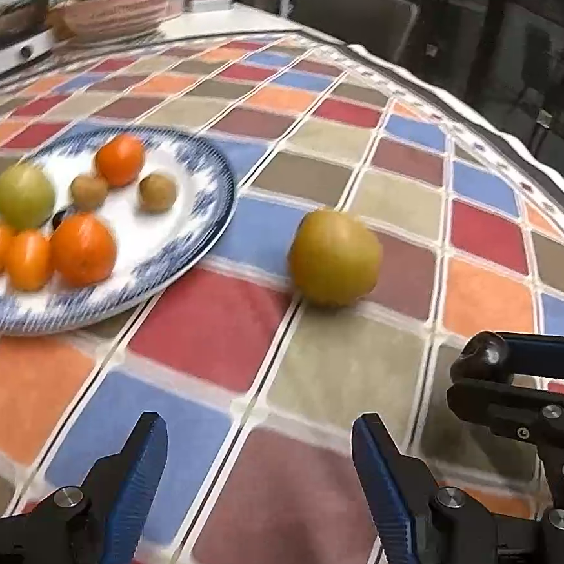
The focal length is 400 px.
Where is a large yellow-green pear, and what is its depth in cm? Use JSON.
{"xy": [333, 257], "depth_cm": 18.4}
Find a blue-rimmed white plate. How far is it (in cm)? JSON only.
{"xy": [193, 244], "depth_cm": 22.1}
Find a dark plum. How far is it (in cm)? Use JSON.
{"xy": [484, 352], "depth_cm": 14.3}
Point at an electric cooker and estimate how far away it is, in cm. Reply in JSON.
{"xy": [0, 47], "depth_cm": 48.9}
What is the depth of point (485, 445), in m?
0.17
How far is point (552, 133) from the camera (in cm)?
94.8
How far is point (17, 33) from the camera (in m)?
0.50
